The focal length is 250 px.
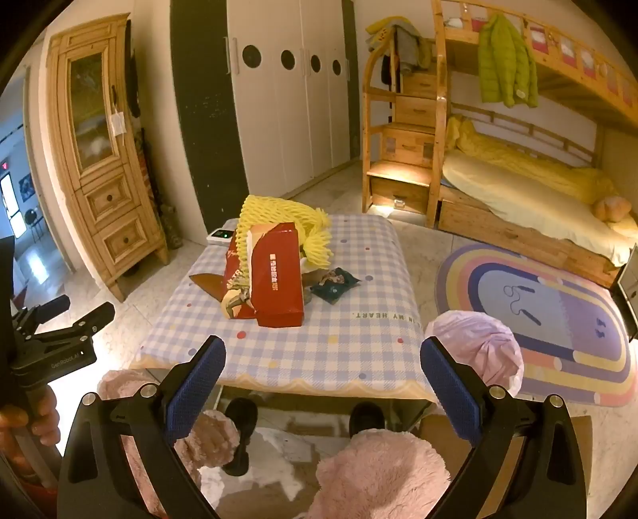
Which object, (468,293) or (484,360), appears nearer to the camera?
(484,360)

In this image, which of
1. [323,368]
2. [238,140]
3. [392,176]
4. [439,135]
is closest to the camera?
[323,368]

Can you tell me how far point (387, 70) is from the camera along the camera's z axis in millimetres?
1756

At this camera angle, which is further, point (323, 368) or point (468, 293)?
point (468, 293)

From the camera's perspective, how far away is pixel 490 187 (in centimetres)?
105.5

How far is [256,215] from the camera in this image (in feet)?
1.212

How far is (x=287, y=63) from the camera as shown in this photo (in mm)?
1257

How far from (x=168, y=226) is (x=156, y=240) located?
234mm

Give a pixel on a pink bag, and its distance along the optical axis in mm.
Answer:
[479, 351], 546 mm

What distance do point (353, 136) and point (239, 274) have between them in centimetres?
261.5

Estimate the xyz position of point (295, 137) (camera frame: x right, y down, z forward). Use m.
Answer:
(-0.204, -1.018, 1.662)

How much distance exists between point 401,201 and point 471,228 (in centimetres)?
51.4

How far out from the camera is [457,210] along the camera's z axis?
1.231m

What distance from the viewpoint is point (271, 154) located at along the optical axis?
151.5 centimetres

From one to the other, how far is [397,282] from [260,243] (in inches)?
9.81

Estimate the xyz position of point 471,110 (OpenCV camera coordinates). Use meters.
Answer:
(1.518, -1.641, 1.759)

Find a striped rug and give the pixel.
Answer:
[558, 311]

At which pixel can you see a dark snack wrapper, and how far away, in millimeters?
[335, 282], 411 millimeters

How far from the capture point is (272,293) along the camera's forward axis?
1.149 feet

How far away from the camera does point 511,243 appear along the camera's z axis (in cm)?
113.0
